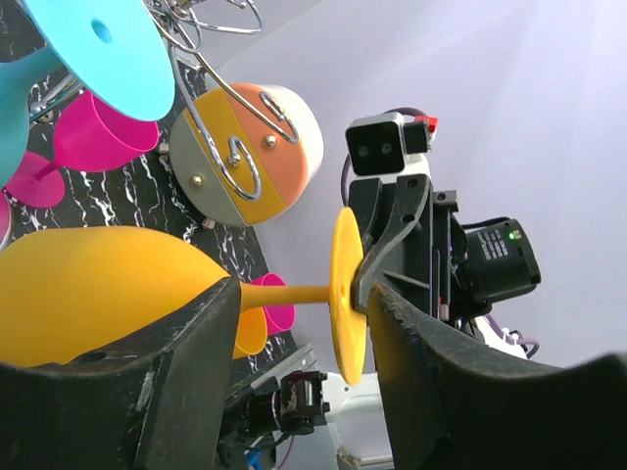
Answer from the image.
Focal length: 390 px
Of point (113,144) and point (623,189), the one in front from the camera's view is point (113,144).
From the viewpoint, point (290,145) is farther than point (418,301) by approximately 0.377 m.
Point (197,321) is at a depth of 0.099 m.
From where the picture was taken, point (502,59) is about 0.711 m away.
In camera coordinates, point (70,60) has a depth of 0.122 m.
Measured in 3D, the distance from point (197,321) to point (502,59) is 0.811 m.
Between point (70,60) and point (418,301), the distance is 0.204 m.
The real-world distance between point (290,145) and point (623,189) is approximately 0.573 m.
